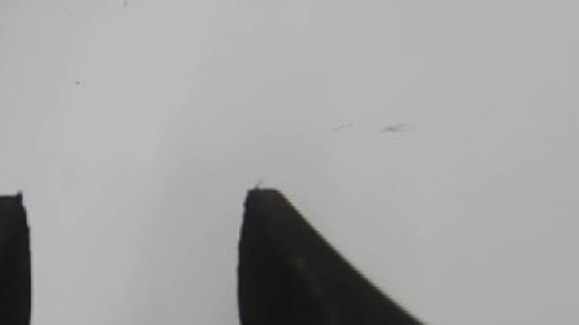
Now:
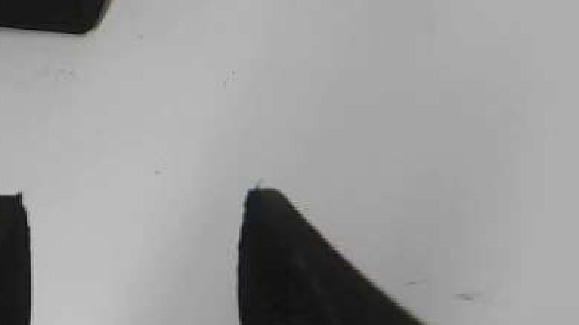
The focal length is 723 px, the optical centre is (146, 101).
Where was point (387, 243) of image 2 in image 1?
[301, 102]
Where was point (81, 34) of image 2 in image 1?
out of view
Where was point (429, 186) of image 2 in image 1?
[325, 53]
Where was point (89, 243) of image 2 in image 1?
[16, 153]
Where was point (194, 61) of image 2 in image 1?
out of view
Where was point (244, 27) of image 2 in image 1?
out of view
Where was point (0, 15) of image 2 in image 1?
out of view
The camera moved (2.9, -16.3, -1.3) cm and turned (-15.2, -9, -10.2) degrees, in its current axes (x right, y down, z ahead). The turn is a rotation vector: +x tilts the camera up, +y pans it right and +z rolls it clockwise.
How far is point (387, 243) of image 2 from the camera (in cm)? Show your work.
Same point in image 1: (301, 102)
Lens distortion: small
Without the rotation = (301, 102) rotated by (15.2, 9, 10.2) degrees = (447, -57)
Parallax in y = -57 - 243 = -300 px
Pixels from centre = -57 - 101 = -158 px
Depth = (focal length * move down - pixels from centre * move ahead) / parallax = (723 * (-16.3) - (-158) * (-1.3)) / (-300) = (-11784.9 - 205.4) / (-300) = -11990.3 / (-300) = 40.0 cm
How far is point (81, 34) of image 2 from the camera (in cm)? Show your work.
Same point in image 1: out of view, so can't triangulate
Estimated depth ~ 44.8 cm
